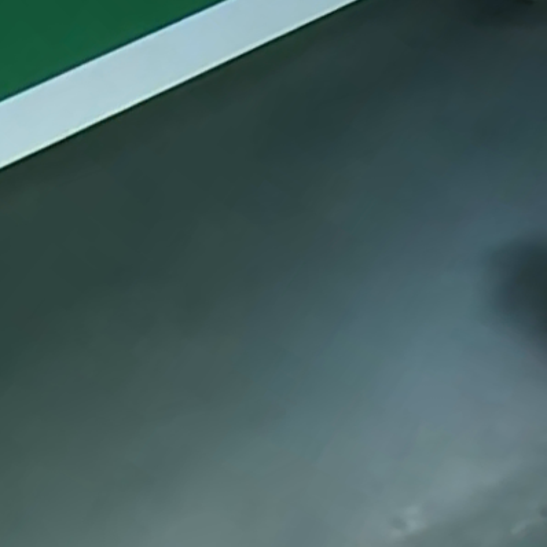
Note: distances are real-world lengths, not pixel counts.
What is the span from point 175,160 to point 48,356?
0.121 metres

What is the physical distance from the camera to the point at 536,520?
1.120 feet

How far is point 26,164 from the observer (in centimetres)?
41.7

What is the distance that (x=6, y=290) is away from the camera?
0.406 metres

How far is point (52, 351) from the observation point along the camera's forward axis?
402 mm

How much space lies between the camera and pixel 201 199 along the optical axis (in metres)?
0.439

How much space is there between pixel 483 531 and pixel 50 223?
0.251 m

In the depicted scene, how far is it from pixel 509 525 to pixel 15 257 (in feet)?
0.857

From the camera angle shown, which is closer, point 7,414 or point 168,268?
point 7,414

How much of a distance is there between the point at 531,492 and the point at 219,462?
0.136 metres

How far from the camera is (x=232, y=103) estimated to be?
1.459ft

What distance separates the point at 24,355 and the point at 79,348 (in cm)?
2.7

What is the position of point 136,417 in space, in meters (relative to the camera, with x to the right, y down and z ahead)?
(-0.065, 0.068, 0.388)

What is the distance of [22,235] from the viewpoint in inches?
16.22

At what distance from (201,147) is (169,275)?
0.231ft

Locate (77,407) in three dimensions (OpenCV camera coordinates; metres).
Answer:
(-0.093, 0.064, 0.388)

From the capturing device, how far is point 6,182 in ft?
1.355

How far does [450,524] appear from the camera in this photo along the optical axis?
0.345 metres

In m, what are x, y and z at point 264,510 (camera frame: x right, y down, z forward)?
(-0.004, 0.103, 0.357)

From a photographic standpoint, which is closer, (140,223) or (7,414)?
(7,414)
